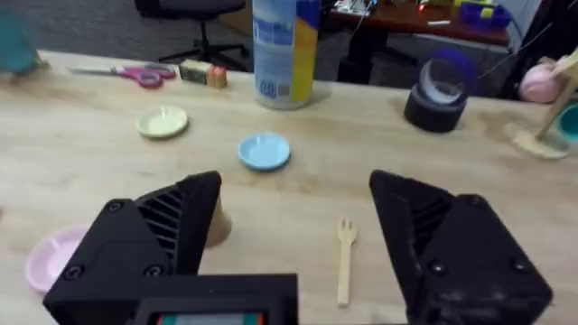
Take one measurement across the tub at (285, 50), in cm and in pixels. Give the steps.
Physical span: about 10.5 cm
Edge pixels: (252, 55), (315, 55)
Span in the image = 315 - 252 = 63 px
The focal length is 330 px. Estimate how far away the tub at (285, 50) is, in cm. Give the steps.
Distance from the camera = focal length * physical span / span in the image = 330 * 10.5 / 63 = 55.0 cm
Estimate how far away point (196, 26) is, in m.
2.797
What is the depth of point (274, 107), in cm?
58.7
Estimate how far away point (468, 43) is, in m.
2.876
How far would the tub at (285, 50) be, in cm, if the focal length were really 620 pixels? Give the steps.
Distance from the camera = focal length * physical span / span in the image = 620 * 10.5 / 63 = 103.3 cm
